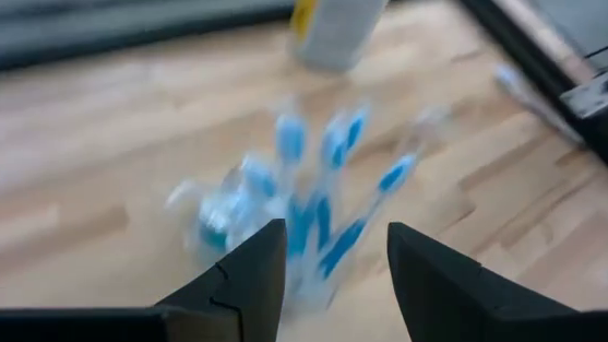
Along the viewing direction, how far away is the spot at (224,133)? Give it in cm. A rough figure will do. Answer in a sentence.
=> The spot at (224,133) is at a depth of 40 centimetres.
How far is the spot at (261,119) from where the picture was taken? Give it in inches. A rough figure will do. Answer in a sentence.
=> The distance between the lens and the spot at (261,119) is 17 inches.
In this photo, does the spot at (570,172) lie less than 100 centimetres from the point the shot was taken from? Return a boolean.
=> true
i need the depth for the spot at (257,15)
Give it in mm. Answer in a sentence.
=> The range from the camera to the spot at (257,15) is 488 millimetres.
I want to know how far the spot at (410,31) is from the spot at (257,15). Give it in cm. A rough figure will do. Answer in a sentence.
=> Going straight from the spot at (410,31) to the spot at (257,15) covers 26 centimetres.
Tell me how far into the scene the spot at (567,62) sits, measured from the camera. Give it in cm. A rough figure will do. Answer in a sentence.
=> The spot at (567,62) appears at a camera distance of 64 centimetres.
